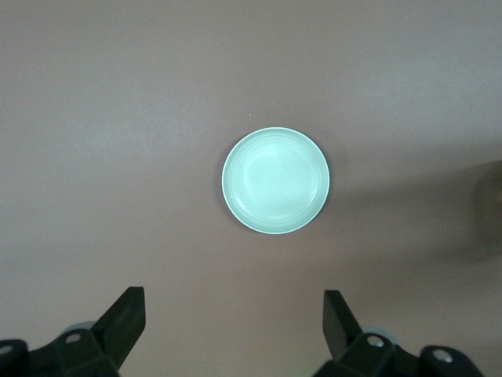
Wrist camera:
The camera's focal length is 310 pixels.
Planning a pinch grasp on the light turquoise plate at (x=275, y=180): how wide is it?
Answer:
I'd say 183 millimeters.
